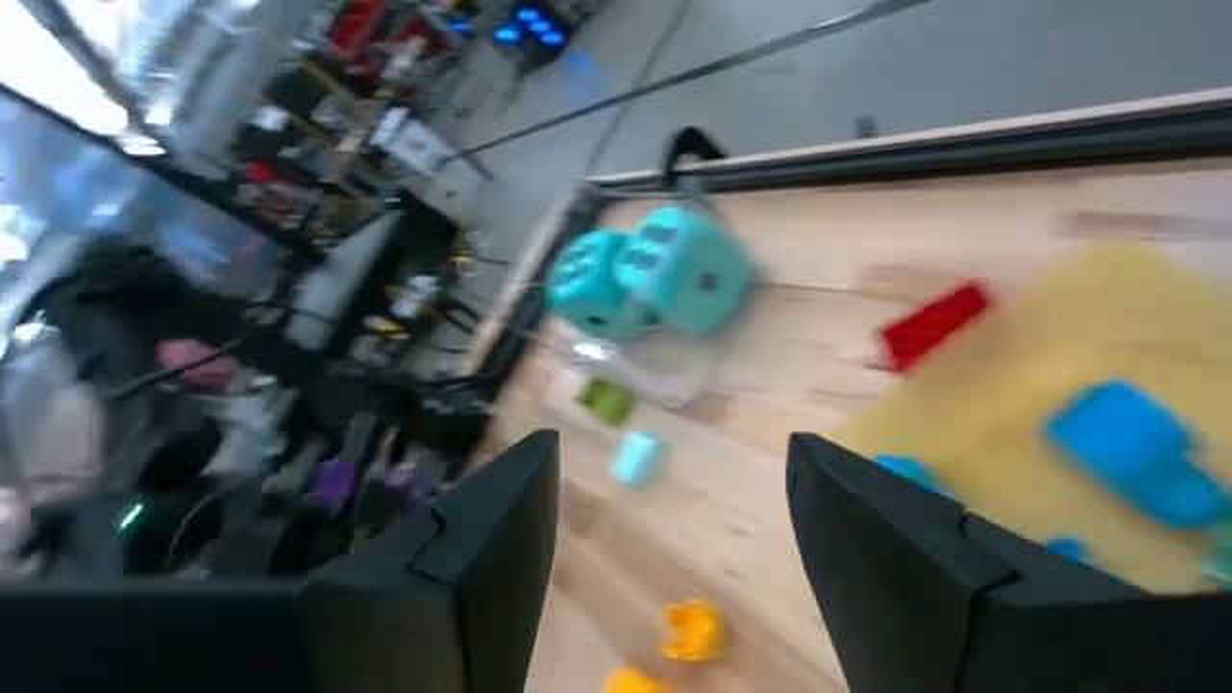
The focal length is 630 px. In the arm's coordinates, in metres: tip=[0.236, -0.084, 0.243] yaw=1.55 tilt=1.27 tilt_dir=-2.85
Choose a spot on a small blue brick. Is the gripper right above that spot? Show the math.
Small blue brick: at (636, 468)
Where the gripper would land: below the image
Error right in the image ≈ -0.234 m
Error up in the image ≈ 0.219 m
Image right, in the arm's axes = (cos(yaw), sin(yaw)) = (cos(1.55), sin(1.55)) = (0.021, 1.000)
Image up, in the arm's axes = (-sin(yaw), cos(yaw)) = (-1.000, 0.021)
Move = error right * image right + error up * image up = -0.234 * (0.021, 1.000) + 0.219 * (-1.000, 0.021) = (-0.224, -0.229) m
Goal = tip + move = (0.236, -0.084) + (-0.224, -0.229) = (0.012, -0.313) m
Distance to move = sqrt((-0.224)^2 + (-0.229)^2) = 0.320 m
Lined up (within 0.02 m)? 0.320 >= 0.02, so no
